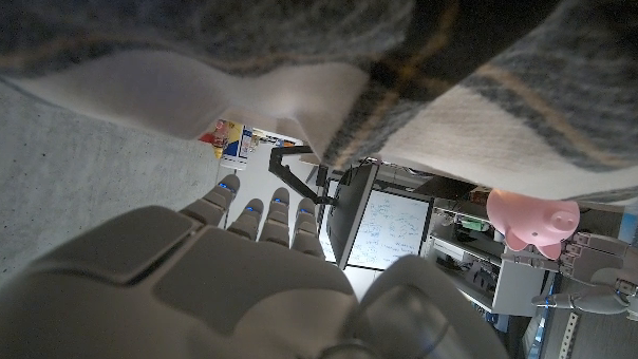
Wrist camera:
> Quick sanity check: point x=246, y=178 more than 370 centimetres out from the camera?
No
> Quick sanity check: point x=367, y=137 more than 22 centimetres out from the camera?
No
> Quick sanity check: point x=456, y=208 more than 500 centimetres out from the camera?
No
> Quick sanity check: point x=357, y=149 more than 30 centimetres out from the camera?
No
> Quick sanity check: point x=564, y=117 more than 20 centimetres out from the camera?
No
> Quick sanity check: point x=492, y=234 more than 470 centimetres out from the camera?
No
